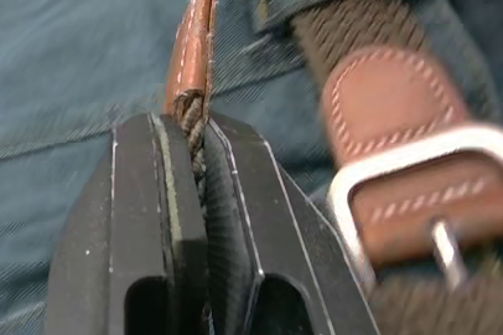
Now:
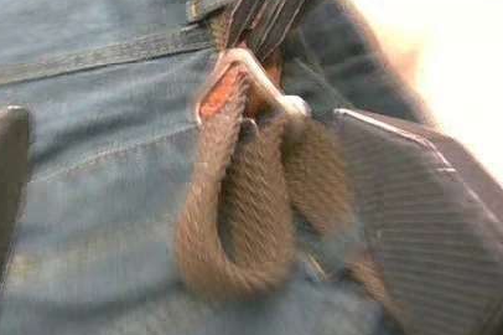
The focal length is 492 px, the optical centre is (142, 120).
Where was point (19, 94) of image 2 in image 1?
[40, 166]
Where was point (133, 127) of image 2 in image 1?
hidden
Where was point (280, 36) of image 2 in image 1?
moved
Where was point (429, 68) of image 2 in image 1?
out of view
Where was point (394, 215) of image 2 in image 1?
on the gripper
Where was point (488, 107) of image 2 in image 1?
out of view
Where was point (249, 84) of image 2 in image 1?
moved
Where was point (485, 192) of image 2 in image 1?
on the gripper
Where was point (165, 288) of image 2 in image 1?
out of view
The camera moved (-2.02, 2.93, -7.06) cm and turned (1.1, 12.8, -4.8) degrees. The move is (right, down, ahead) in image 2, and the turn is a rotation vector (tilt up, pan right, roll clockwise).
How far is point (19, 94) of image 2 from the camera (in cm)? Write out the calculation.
In image 1: (40, 166)
Lens distortion: small
With the camera's turn undone = (40, 166) rotated by (-1.1, -12.8, 4.8) degrees = (-87, 165)
Disparity in x = -87 − 19 = -106 px
Pixels from centre = -87 − 142 = -229 px
Depth = (focal length × move right − pixels from centre × move ahead) ÷ disparity = (492 × (-2.02) − (-229) × (-7.06)) ÷ (-106) = (-993.84 − 1616.74) ÷ (-106) = -2610.58 ÷ (-106) = 24.6 cm
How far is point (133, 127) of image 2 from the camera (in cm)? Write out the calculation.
In image 1: hidden, so can't triangulate
Estimated depth ≈ 22.8 cm
